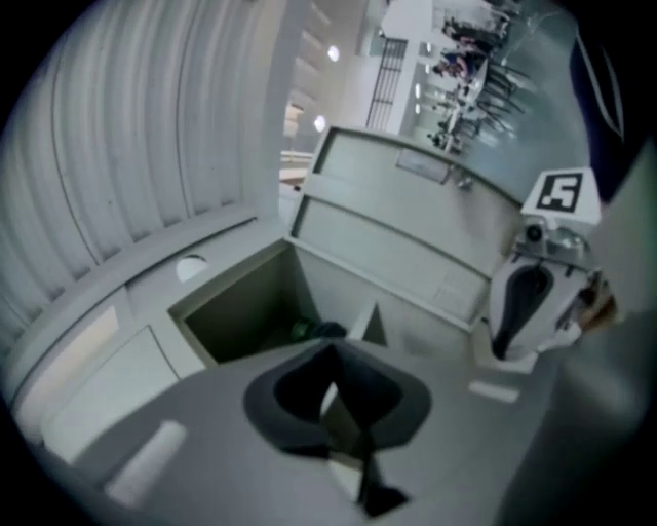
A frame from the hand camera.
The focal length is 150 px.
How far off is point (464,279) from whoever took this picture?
Roughly 22.3cm.
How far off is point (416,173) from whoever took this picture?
Roughly 22.9cm.
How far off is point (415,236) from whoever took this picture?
Roughly 24.1cm.
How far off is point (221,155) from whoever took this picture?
Roughly 89.5cm.
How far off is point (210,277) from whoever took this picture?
Roughly 19.7cm.
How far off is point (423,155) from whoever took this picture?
Roughly 21.2cm.
